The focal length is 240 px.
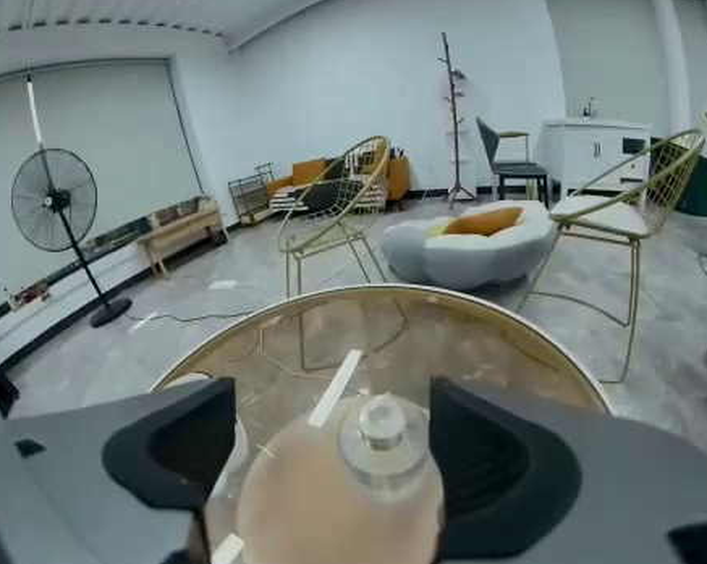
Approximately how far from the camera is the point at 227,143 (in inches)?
113.25

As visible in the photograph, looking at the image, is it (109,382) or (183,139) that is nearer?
(109,382)

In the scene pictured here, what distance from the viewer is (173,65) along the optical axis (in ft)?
6.364

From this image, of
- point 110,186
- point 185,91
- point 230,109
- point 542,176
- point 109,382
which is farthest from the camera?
point 230,109

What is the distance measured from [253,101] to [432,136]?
262.1cm

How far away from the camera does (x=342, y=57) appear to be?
2.276 metres

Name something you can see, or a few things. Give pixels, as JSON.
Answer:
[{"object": "standing fan", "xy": [55, 199]}, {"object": "container", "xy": [384, 448]}]

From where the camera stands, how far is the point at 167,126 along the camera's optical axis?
2.221m

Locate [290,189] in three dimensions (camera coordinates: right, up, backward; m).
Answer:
(-0.788, 1.172, -2.904)

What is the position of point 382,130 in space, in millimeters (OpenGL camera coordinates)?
(384, 1804, -2628)

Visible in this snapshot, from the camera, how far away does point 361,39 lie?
6.886 ft

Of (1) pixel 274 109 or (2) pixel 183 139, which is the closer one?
(2) pixel 183 139

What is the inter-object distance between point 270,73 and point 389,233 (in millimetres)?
3241

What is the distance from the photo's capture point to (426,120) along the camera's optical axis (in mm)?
2411

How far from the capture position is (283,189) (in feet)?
9.776

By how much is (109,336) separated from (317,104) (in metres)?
3.347

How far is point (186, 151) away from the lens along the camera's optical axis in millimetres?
2546

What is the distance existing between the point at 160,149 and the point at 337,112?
228.8 cm
